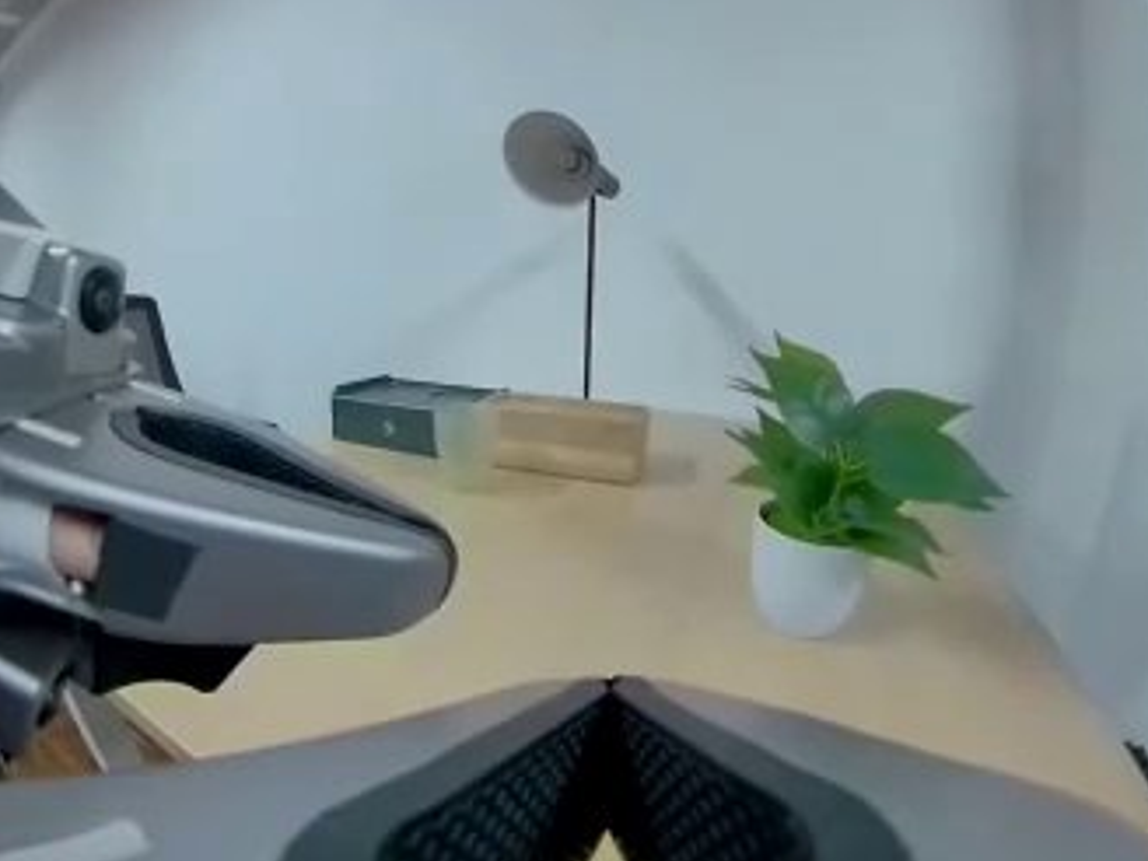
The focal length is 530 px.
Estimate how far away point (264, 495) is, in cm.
9.9
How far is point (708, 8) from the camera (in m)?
0.892
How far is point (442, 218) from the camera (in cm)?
115.4
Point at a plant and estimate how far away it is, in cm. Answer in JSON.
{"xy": [841, 463], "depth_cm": 32.6}
